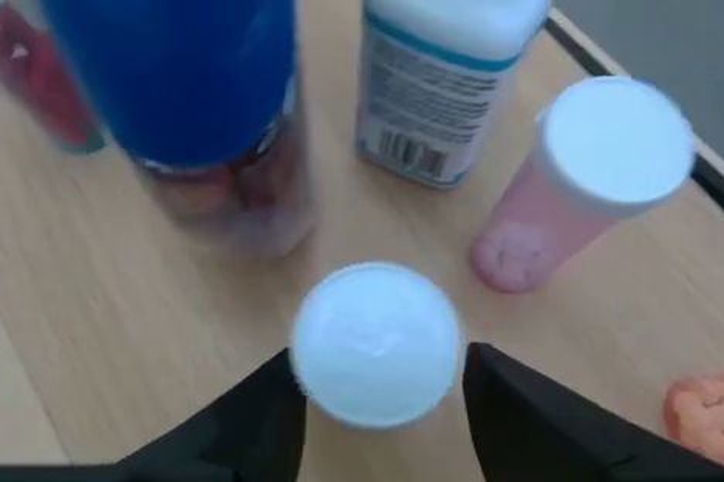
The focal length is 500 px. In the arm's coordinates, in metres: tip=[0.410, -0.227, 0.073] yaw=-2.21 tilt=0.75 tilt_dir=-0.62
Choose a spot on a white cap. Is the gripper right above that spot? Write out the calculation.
White cap: at (376, 353)
Going straight down, the gripper lands at: (387, 364)
Offset right in the picture ≈ -0.004 m
Offset up in the picture ≈ -0.007 m (measured in the arm's xy plane; from this camera angle, the point appears above the landing spot)
Picture right, in the arm's axes = (cos(yaw), sin(yaw)) = (cos(-2.21), sin(-2.21)) = (-0.597, -0.803)
Picture up, in the arm's axes = (-sin(yaw), cos(yaw)) = (0.803, -0.597)
Move = offset right × picture right + offset up × picture up = -0.004 × (-0.597, -0.803) + (-0.007) × (0.803, -0.597) = (-0.003, 0.007) m
Target = tip + move = (0.410, -0.227) + (-0.003, 0.007) = (0.407, -0.220) m
Length of the move = √((-0.003)² + 0.007²) = 0.008 m
Lined up (within 0.02 m)? 0.008 < 0.02, so yes
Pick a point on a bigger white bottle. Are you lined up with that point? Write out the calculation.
Bigger white bottle: at (443, 45)
Going straight down, the gripper lands at: (387, 364)
Offset right in the picture ≈ 0.011 m
Offset up in the picture ≈ 0.058 m
Picture right, in the arm's axes = (cos(yaw), sin(yaw)) = (cos(-2.21), sin(-2.21)) = (-0.597, -0.803)
Picture up, in the arm's axes = (-sin(yaw), cos(yaw)) = (0.803, -0.597)
Move = offset right × picture right + offset up × picture up = 0.011 × (-0.597, -0.803) + 0.058 × (0.803, -0.597) = (0.040, -0.043) m
Target = tip + move = (0.410, -0.227) + (0.040, -0.043) = (0.450, -0.270) m
Length of the move = √(0.040² + (-0.043)²) = 0.059 m
Lined up (within 0.02 m)? 0.059 ≥ 0.02, so no
